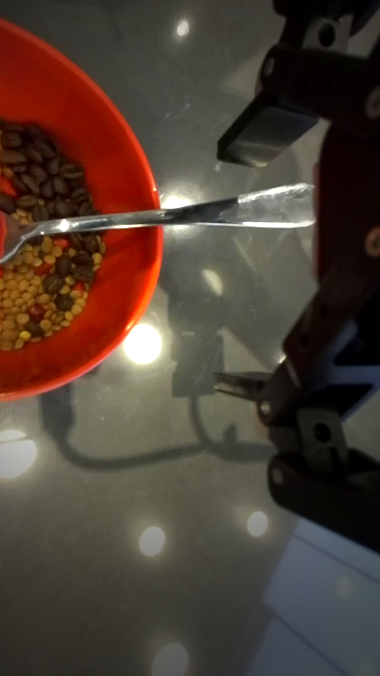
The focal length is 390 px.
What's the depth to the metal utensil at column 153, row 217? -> about 16.5 centimeters
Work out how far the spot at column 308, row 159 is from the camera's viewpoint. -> about 28.8 centimeters
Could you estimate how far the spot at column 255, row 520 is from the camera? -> about 25.4 centimeters
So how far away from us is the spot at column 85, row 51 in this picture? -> about 21.0 centimeters
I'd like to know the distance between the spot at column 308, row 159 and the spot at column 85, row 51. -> about 16.6 centimeters
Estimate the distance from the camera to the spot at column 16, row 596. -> about 18.5 centimeters
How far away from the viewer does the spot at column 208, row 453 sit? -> about 23.9 centimeters
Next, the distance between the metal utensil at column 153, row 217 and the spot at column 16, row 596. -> about 18.8 centimeters
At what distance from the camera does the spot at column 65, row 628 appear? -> about 19.5 centimeters
